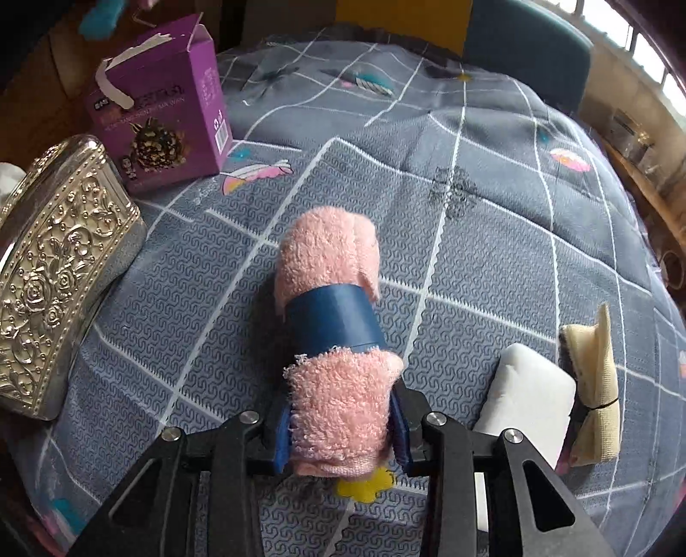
Which is closest to the camera between the point at (352, 293) and the point at (137, 210)? The point at (352, 293)
Distance from the point at (181, 375) to the point at (163, 111) in centimetres? 18.5 cm
Pick the nearer of the point at (282, 425) and the point at (361, 138). The point at (282, 425)
